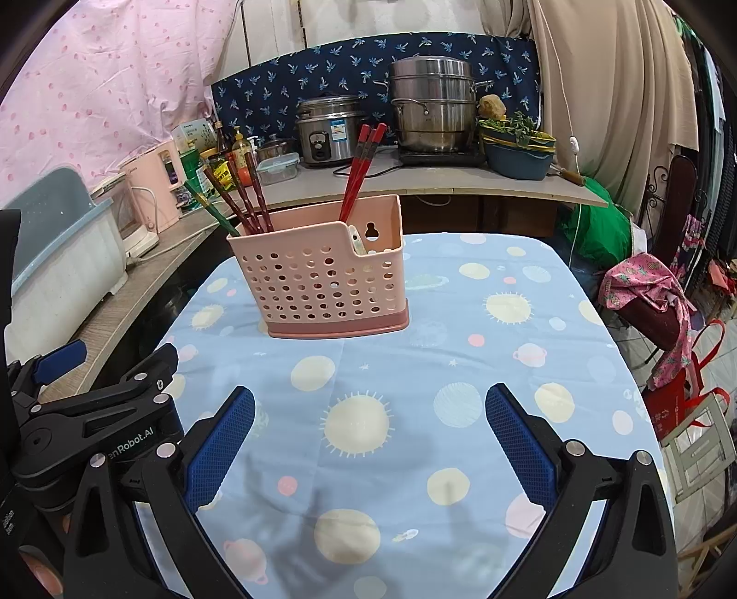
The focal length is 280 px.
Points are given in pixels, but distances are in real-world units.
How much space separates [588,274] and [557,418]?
0.928 meters

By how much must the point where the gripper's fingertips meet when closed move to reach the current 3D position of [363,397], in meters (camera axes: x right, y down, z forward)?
(-0.008, 0.052, 0.150)

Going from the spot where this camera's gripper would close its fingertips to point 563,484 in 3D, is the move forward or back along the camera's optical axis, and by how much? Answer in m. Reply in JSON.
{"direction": "back", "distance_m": 0.075}

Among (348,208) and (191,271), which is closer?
(348,208)

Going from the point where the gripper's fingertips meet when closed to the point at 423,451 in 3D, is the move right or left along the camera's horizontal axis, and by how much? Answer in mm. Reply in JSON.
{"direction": "right", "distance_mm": 45}

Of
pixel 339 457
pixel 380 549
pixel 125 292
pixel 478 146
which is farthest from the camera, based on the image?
pixel 478 146

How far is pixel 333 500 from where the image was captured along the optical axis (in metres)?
0.202

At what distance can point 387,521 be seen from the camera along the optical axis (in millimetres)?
184

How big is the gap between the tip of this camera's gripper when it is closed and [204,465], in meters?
0.082

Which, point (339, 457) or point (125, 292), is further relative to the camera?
point (125, 292)

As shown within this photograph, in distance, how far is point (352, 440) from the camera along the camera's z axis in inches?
9.63

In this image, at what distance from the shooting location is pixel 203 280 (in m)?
0.730

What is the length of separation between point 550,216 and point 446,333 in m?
0.734

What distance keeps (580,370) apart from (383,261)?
25.5cm

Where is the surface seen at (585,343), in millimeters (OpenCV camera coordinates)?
(268, 42, 281)

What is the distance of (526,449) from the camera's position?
2.88 inches

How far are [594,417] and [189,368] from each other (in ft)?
1.634

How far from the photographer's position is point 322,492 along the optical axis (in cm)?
20.8

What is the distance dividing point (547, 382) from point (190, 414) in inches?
16.10

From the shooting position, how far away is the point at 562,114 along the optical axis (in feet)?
2.407

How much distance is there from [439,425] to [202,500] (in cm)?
22.1

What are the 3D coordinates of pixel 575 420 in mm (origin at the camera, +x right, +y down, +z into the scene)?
(203, 110, 213)

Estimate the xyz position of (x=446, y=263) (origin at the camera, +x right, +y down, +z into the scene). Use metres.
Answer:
(0.120, -0.073, 0.439)

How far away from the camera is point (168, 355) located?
13.6 cm

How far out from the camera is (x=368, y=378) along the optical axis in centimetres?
29.6

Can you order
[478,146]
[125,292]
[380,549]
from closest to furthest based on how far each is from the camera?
[380,549] < [125,292] < [478,146]

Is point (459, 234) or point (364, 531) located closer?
point (364, 531)
